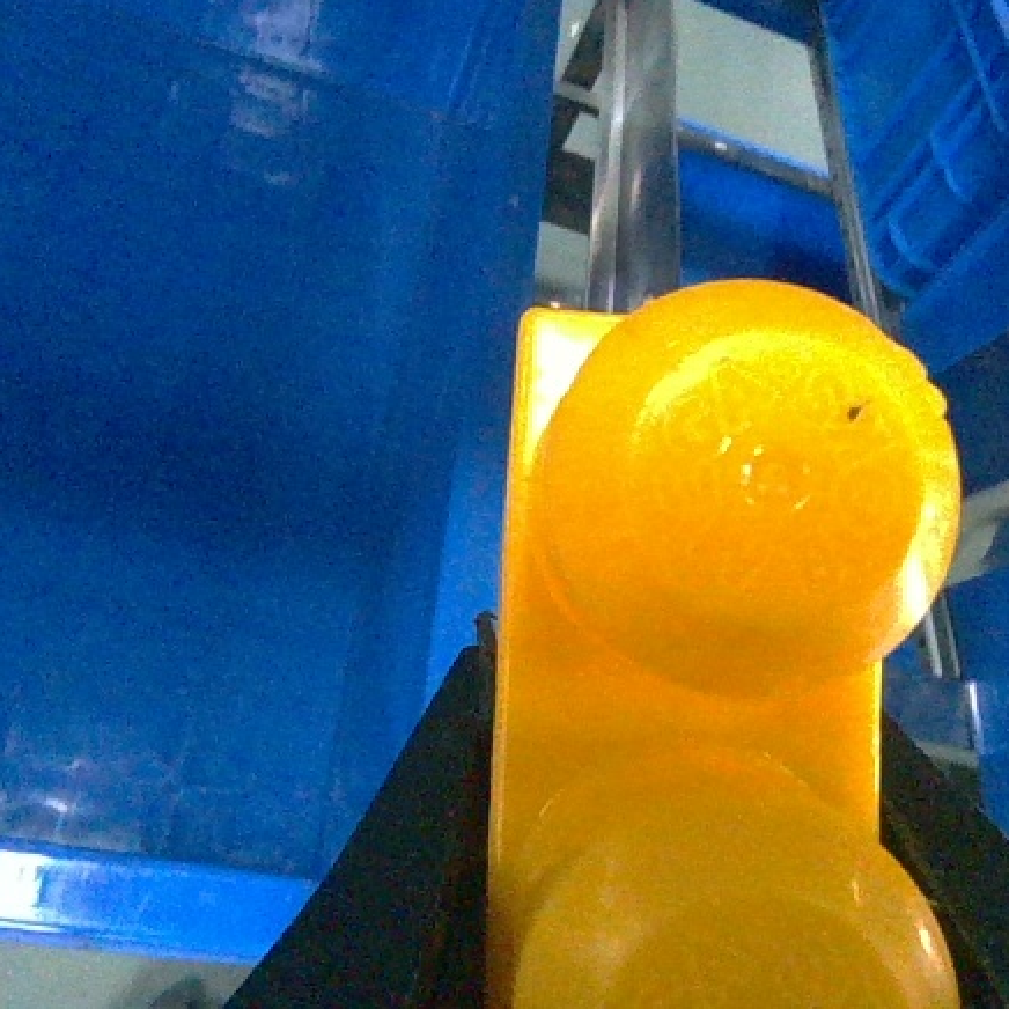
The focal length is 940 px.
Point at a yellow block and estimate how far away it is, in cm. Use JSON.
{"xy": [718, 595], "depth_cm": 5.9}
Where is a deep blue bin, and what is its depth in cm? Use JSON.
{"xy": [142, 410], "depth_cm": 40.3}
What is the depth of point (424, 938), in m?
0.060
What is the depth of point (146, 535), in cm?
37.8
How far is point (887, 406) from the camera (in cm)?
6.1
